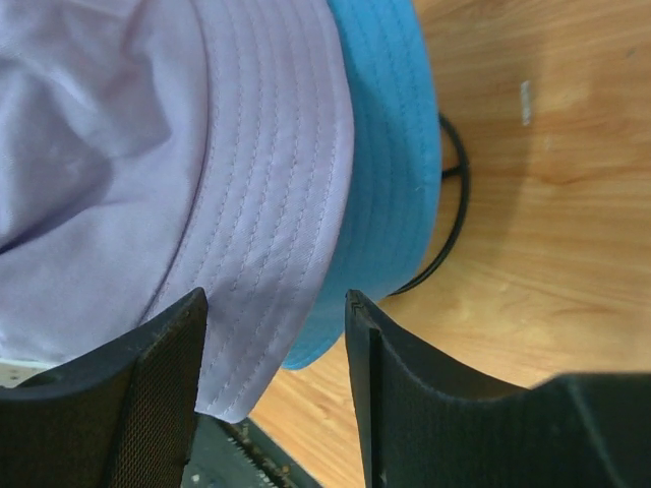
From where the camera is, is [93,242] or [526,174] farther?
[526,174]

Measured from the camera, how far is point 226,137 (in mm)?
146

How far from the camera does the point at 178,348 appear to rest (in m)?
0.103

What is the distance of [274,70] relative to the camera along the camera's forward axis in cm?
15.4

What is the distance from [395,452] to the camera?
0.074 meters

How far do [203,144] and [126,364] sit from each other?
0.279 ft

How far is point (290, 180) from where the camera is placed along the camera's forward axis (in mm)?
147

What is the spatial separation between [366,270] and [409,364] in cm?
10.3

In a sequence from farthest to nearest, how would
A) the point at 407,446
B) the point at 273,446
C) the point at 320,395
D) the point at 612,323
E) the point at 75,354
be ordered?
1. the point at 273,446
2. the point at 320,395
3. the point at 612,323
4. the point at 75,354
5. the point at 407,446

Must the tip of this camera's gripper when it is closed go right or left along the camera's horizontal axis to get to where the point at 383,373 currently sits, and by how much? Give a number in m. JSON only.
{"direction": "right", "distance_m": 0.028}

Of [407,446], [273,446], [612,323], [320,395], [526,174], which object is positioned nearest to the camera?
[407,446]

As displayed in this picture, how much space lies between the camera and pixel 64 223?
0.136 m

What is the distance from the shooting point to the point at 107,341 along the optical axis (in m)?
0.136

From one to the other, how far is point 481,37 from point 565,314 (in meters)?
0.178

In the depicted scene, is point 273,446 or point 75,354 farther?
point 273,446

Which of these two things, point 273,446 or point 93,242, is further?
point 273,446

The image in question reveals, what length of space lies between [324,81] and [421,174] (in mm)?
54

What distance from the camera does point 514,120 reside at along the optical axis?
0.260 m

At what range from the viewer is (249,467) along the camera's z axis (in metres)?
0.438

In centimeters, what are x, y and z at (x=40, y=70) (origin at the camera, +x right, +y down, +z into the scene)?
(-8.6, -5.3, 12.5)

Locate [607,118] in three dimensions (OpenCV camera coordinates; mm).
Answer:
(138, -62, 223)

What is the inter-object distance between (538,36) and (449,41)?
6.4 cm

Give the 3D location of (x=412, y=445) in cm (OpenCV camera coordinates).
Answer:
(1.2, 2.9, 6.4)

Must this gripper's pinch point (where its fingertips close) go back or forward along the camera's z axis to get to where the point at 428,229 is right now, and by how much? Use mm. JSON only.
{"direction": "forward", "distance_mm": 42}

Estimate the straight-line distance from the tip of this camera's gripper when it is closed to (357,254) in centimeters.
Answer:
4.6

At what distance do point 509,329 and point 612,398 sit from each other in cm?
23.3

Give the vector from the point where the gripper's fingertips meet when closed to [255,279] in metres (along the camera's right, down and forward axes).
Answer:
(-0.007, -0.007, -0.004)
